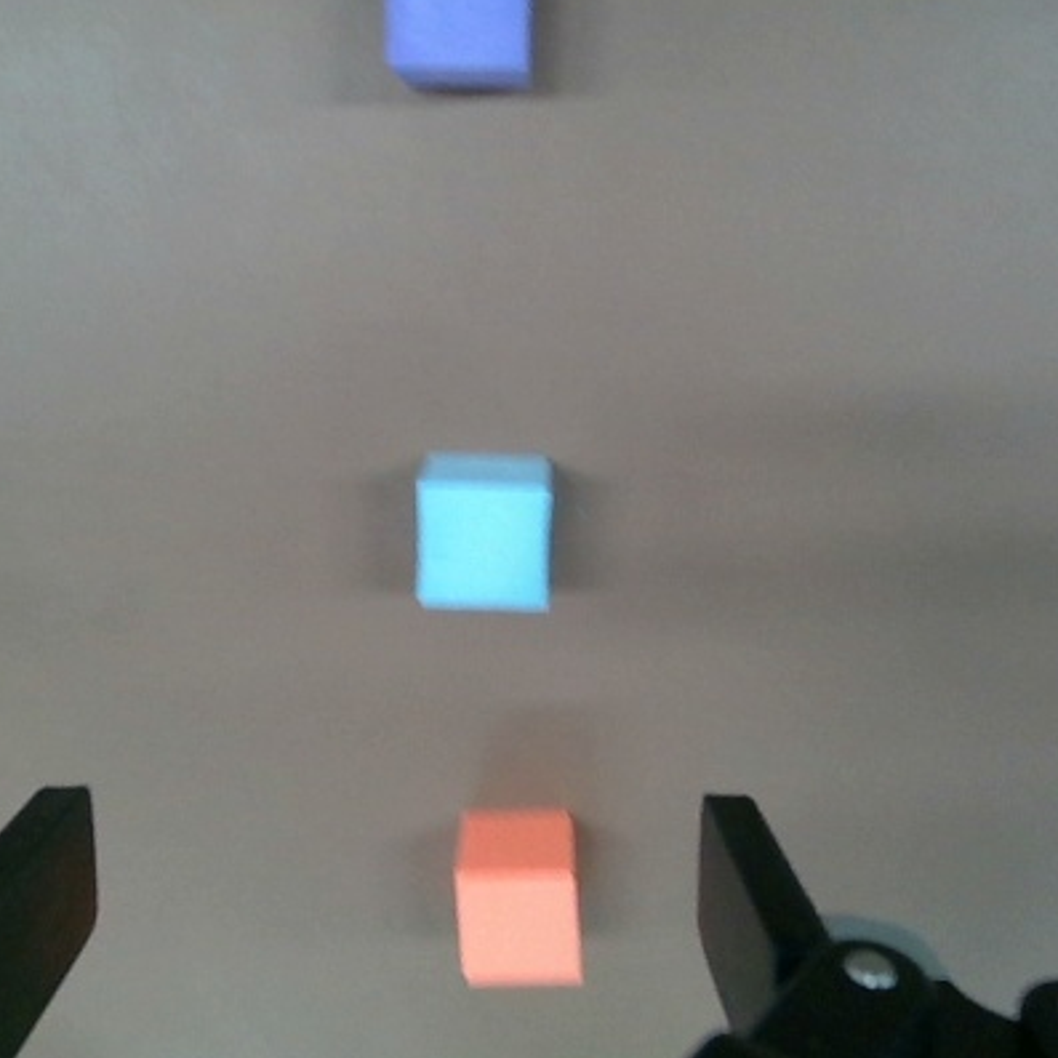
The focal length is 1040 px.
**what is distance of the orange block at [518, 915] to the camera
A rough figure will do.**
53 cm

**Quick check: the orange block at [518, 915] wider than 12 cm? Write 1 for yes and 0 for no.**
0

